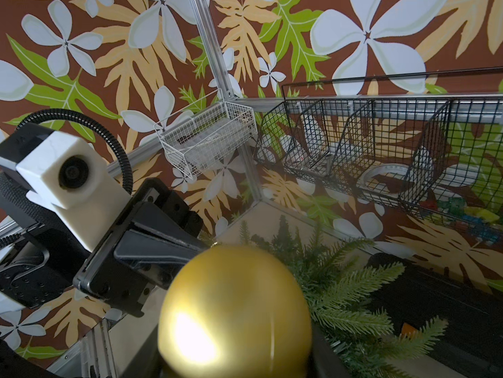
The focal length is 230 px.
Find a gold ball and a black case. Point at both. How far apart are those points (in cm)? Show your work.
Gold ball: at (234, 321), depth ≈ 6.8 cm
Black case: at (481, 347), depth ≈ 37.1 cm
Difference in the image plane ≈ 45.1 cm
Depth difference = 37.1 − 6.8 = 30.3 cm
Straight-line distance = √(difference in the image plane² + depth difference²) = √(45.1² + 30.3²) = 54.3 cm
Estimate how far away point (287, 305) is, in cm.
7.2
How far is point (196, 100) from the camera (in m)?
0.713
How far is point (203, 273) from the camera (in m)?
0.077
